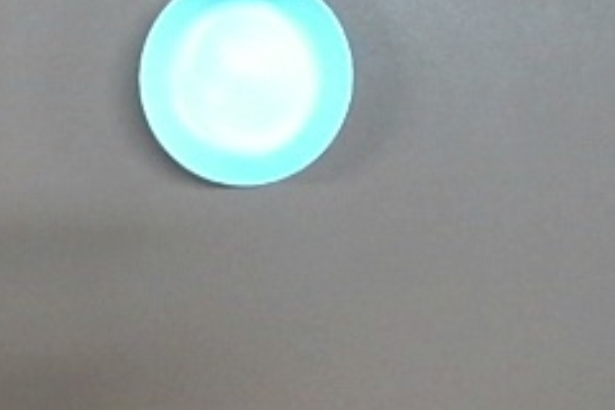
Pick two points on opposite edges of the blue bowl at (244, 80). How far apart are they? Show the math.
Physical size ~ 12.5 cm
Opposite edges: (137, 78), (354, 78)
Size in pixels = 354 - 137 = 217 px
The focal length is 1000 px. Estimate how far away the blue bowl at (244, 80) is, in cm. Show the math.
Distance = focal length * physical size / size in pixels = 1000 * 12.5 / 217 = 57.6 cm
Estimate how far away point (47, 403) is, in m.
0.642
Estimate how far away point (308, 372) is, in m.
0.631
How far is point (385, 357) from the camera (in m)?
0.627
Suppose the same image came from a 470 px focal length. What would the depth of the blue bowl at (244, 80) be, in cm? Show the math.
Distance = focal length * physical size / size in pixels = 470 * 12.5 / 217 = 27.1 cm
